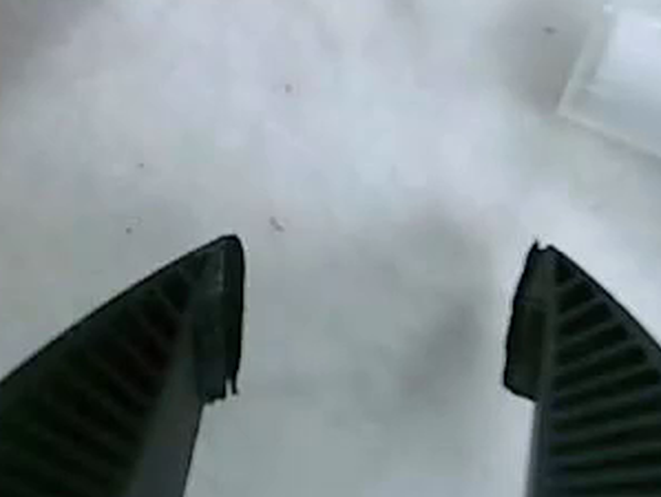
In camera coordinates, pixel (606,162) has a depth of 16.2cm.
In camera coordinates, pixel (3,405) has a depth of 10.2cm.
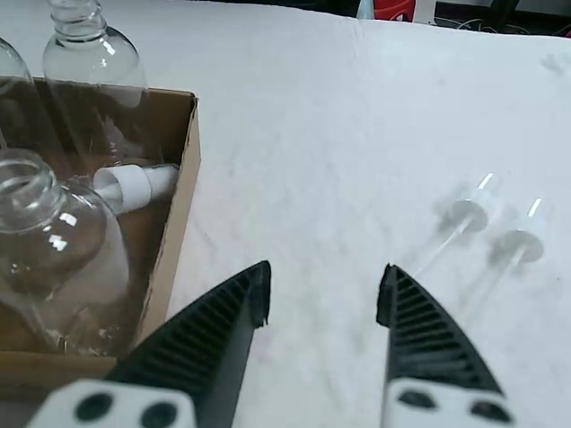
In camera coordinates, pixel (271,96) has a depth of 35.6cm.
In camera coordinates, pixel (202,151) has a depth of 30.5cm.
